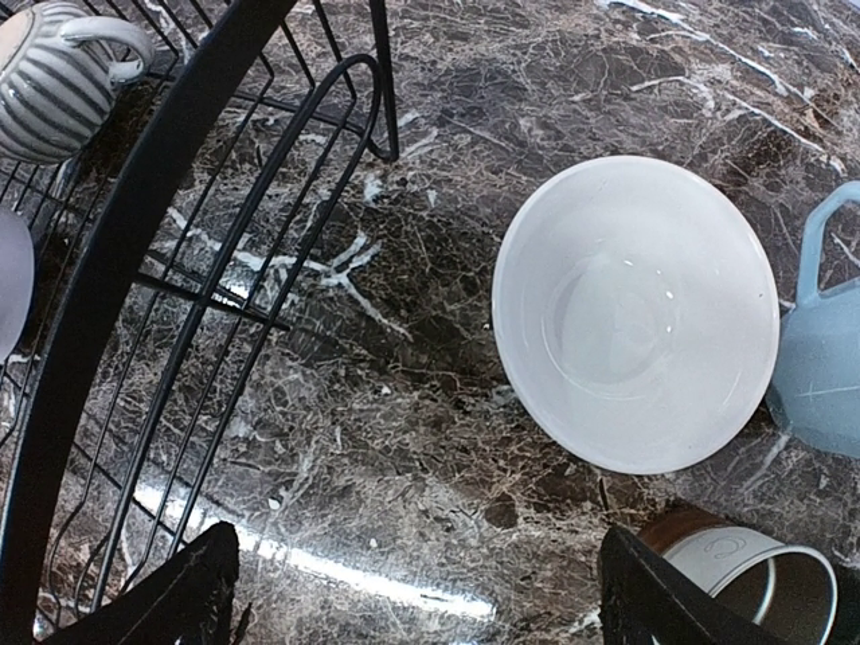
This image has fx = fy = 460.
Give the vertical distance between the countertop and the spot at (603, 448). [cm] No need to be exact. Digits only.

6

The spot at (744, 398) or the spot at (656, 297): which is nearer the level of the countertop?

spot at (656, 297)

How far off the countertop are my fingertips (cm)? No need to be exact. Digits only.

11

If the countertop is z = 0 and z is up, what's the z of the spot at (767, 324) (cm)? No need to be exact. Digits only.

6

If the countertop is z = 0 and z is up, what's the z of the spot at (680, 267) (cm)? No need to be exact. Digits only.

4

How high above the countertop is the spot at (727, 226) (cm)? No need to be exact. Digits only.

6

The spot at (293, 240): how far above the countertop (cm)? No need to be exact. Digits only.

0

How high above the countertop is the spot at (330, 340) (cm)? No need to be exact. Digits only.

0

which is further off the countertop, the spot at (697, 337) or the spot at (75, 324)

spot at (75, 324)

